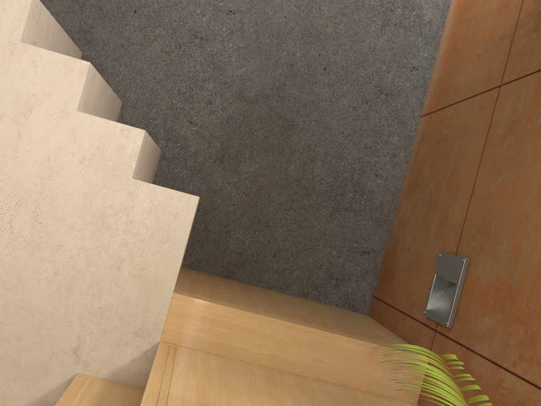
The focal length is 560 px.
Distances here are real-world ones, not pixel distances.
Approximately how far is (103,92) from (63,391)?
46.7 inches

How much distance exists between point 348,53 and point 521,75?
106 centimetres

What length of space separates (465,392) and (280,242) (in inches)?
49.7

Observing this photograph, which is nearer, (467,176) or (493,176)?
(493,176)

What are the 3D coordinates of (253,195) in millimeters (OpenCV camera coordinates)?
(-89, -37, 2848)

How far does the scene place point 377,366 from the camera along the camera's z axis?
2104mm

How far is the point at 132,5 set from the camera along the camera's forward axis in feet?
9.09

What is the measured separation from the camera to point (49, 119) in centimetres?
196

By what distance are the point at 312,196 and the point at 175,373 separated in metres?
1.42

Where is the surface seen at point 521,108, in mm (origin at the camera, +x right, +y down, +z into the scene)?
(876, -330, 1971)

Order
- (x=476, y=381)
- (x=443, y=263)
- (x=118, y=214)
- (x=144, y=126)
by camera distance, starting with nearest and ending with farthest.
(x=476, y=381)
(x=118, y=214)
(x=443, y=263)
(x=144, y=126)

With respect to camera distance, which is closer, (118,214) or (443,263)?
(118,214)

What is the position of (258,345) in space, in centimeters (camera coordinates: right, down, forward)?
(-5, 52, 205)

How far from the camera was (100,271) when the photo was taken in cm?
198

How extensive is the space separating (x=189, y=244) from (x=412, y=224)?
43.2 inches

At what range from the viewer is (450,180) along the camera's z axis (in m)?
2.38

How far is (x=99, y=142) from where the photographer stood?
6.49 ft

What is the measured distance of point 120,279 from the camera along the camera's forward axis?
199cm

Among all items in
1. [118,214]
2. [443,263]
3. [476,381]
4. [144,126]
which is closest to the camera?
[476,381]

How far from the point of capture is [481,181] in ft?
6.93

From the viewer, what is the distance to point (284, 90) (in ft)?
9.41

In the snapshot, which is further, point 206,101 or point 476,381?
point 206,101

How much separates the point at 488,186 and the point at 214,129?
4.48ft
